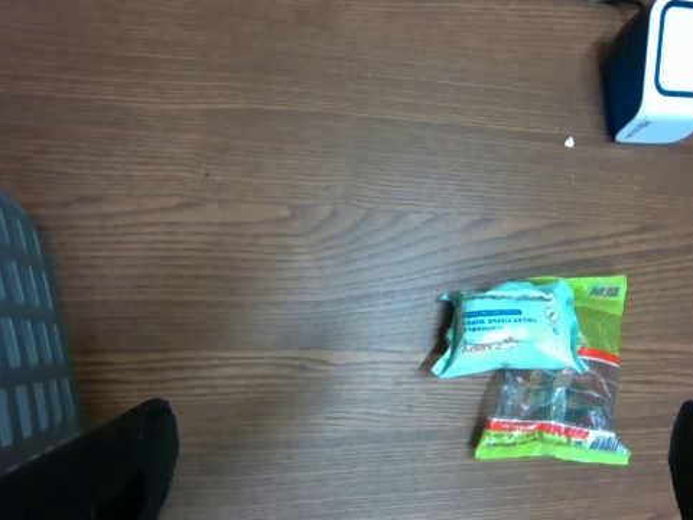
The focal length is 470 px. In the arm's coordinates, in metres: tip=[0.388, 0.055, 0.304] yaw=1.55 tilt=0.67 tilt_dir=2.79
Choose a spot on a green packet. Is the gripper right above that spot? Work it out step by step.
Green packet: at (550, 421)
Spot straight below the gripper: (321, 362)
Offset right in the image ≈ 0.196 m
Offset up in the image ≈ -0.049 m
Image right, in the arm's axes = (cos(yaw), sin(yaw)) = (cos(1.55), sin(1.55)) = (0.021, 1.000)
Image up, in the arm's axes = (-sin(yaw), cos(yaw)) = (-1.000, 0.021)
Move = offset right × image right + offset up × image up = 0.196 × (0.021, 1.000) + (-0.049) × (-1.000, 0.021) = (0.053, 0.195) m
New position = tip + move = (0.388, 0.055) + (0.053, 0.195) = (0.441, 0.250) m
Length of the move = √(0.053² + 0.195²) = 0.202 m
Lined up (within 0.02 m)? 0.202 ≥ 0.02, so no
